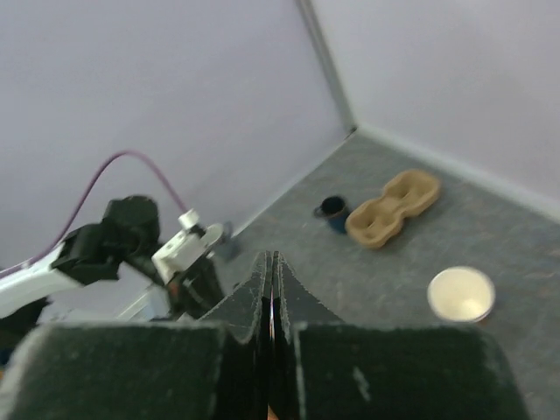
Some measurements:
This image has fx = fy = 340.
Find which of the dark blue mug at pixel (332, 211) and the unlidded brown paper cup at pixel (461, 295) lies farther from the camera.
dark blue mug
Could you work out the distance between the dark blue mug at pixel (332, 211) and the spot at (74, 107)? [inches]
24.1
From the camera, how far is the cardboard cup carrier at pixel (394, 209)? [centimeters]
73.5
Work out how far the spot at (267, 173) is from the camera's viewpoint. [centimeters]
104.9
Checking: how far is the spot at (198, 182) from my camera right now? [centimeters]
94.8
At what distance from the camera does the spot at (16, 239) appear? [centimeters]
78.3
